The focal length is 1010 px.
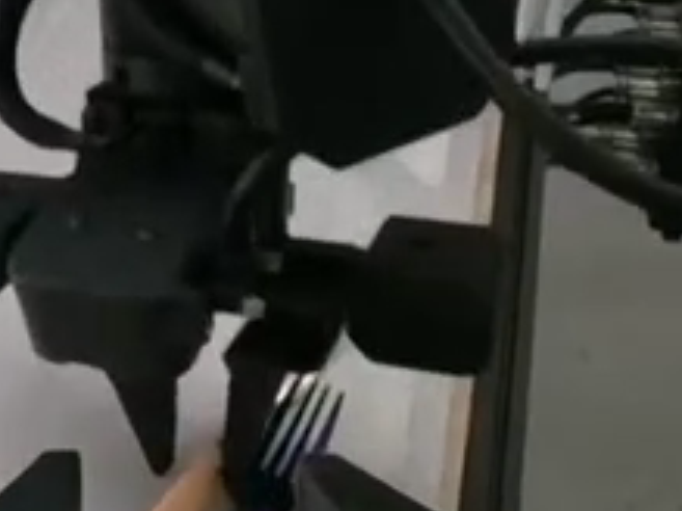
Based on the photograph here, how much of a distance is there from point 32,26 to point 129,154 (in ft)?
0.954

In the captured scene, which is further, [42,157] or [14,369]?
[42,157]

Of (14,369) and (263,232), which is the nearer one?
(263,232)

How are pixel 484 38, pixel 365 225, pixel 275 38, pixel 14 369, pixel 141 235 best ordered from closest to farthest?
pixel 275 38 → pixel 484 38 → pixel 141 235 → pixel 14 369 → pixel 365 225

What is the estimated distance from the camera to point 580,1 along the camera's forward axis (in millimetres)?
598

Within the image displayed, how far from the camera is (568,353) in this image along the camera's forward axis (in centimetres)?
147.8

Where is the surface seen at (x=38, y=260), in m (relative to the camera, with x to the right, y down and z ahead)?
(-0.080, 0.001, 0.261)

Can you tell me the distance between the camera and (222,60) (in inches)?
9.82

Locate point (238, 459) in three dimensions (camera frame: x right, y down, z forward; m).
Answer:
(-0.036, 0.071, 0.349)

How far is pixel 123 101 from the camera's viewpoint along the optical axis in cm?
29.1

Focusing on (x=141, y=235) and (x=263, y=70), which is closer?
(x=263, y=70)

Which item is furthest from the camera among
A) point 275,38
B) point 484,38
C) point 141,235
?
point 141,235

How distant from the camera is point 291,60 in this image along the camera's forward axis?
0.215m

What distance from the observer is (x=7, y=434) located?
0.368 m

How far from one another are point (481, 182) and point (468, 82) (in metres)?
0.235

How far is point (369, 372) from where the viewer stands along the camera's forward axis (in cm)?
39.8

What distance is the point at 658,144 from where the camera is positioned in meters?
0.684

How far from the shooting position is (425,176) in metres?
0.477

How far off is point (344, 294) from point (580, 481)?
111.3 centimetres

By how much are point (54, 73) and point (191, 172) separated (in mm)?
265

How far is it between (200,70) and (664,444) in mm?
1241

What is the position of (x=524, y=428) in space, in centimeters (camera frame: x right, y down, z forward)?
(6.4, 6.4, 39.1)

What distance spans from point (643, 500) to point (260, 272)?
114.3cm
